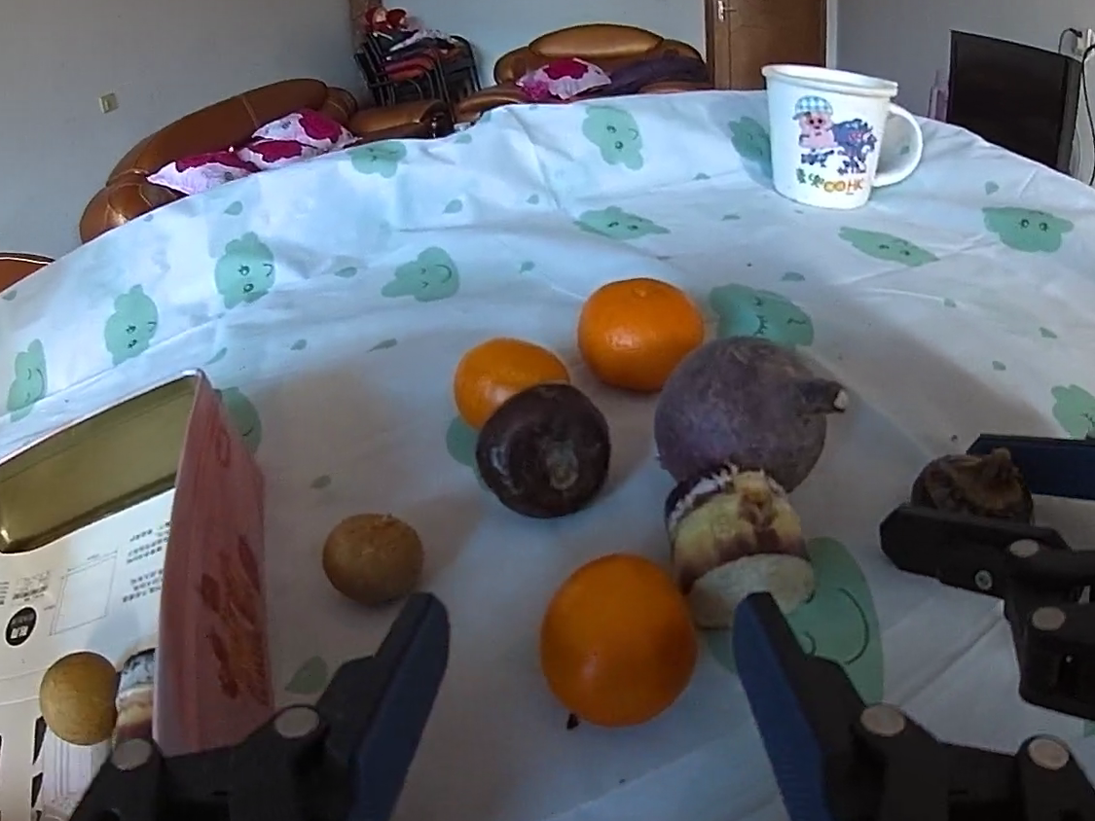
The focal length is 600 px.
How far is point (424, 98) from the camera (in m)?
3.40
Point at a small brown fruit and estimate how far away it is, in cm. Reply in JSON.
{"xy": [374, 558], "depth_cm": 14.6}
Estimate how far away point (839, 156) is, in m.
0.34
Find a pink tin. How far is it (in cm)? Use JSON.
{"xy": [213, 529], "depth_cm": 13.8}
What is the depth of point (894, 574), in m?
0.15
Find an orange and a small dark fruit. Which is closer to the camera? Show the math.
Orange: at (619, 638), depth ≈ 11.4 cm
Small dark fruit: at (544, 451), depth ≈ 16.6 cm
Compare the depths: 11.4 < 16.6
Closer to the camera: orange
